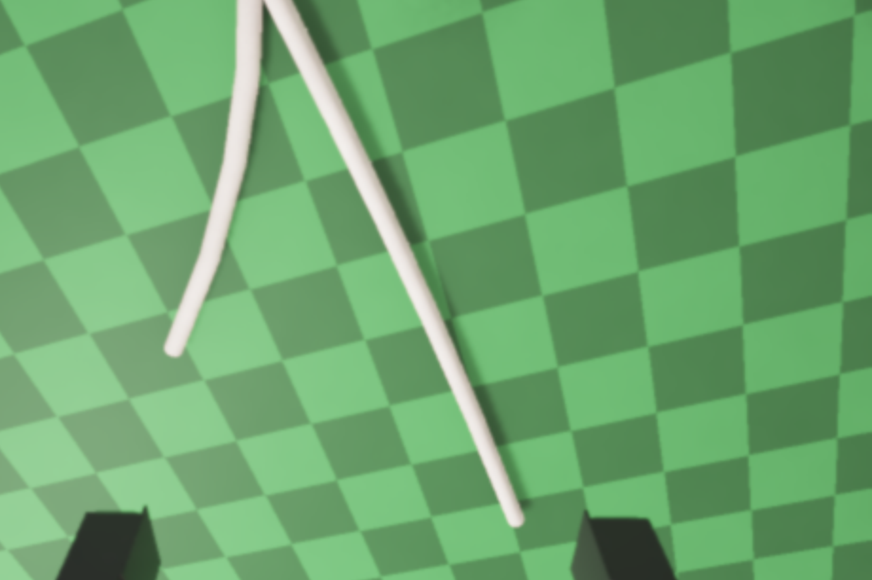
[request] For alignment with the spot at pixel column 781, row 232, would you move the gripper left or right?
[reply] right
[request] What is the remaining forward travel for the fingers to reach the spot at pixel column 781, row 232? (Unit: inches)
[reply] 4.0
